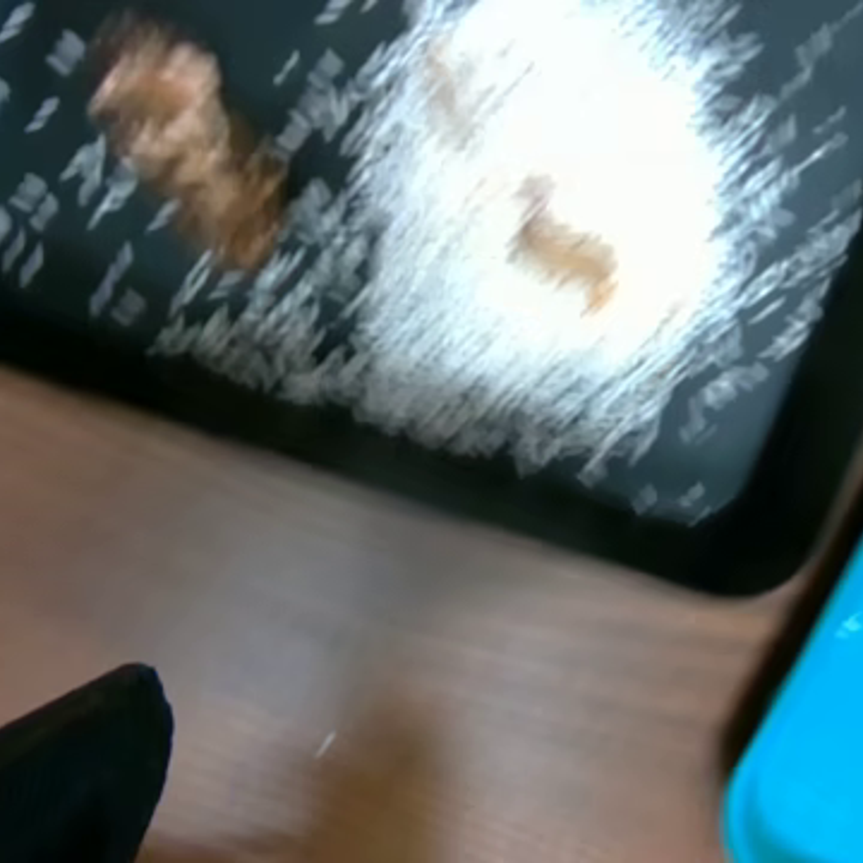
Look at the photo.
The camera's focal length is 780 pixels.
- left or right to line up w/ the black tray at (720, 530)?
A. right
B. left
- A
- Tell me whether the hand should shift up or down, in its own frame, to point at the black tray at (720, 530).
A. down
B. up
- A
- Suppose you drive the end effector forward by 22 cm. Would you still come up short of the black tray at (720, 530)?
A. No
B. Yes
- A
